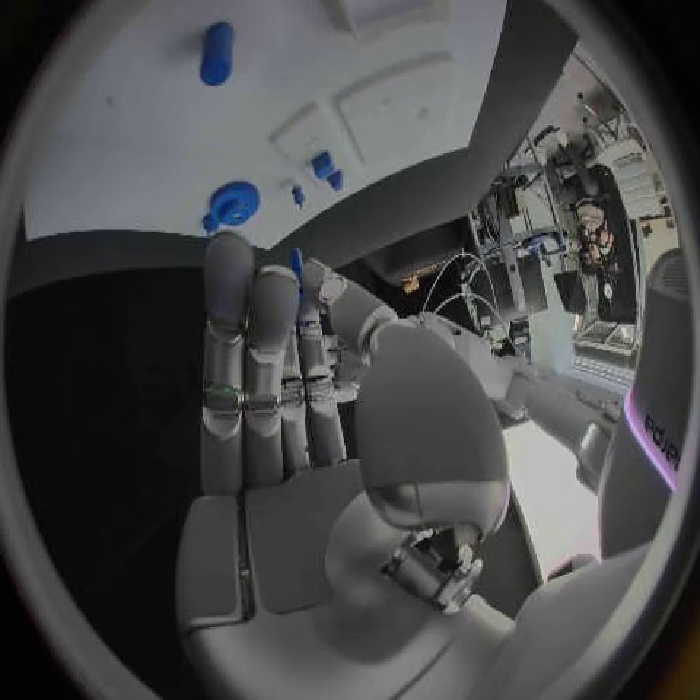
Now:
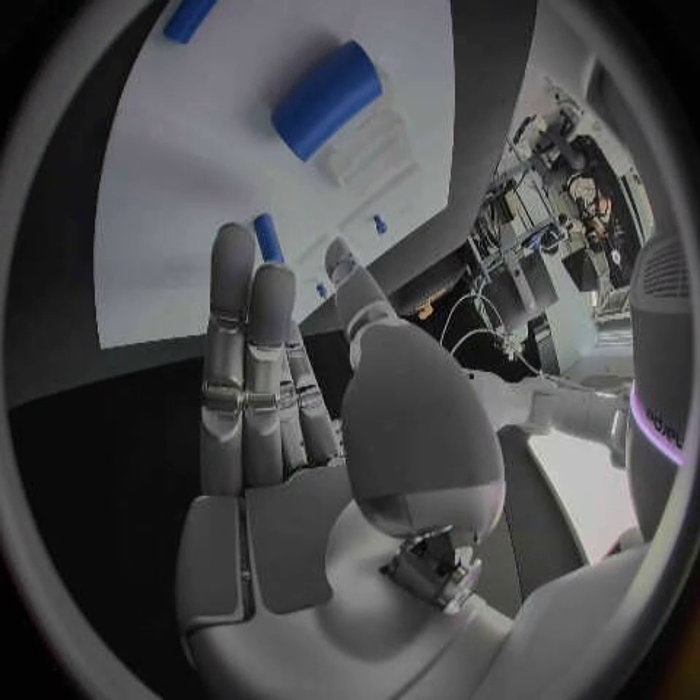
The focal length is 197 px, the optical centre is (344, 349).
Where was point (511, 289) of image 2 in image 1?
[503, 283]
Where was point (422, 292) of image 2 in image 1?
[411, 262]
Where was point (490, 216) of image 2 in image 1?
[496, 203]
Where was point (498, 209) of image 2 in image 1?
[504, 200]
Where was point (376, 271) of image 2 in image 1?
[370, 206]
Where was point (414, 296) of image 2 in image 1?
[404, 263]
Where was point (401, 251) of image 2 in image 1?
[403, 189]
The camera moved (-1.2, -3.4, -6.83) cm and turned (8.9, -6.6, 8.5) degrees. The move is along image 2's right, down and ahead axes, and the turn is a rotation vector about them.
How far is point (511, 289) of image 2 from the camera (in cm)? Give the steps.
Same point in image 1: (503, 283)
Lens distortion: too large to triangulate
Estimated depth ≈ 100.7 cm
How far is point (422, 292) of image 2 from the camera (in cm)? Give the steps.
Same point in image 1: (411, 262)
Lens distortion: too large to triangulate
Estimated depth ≈ 143.2 cm
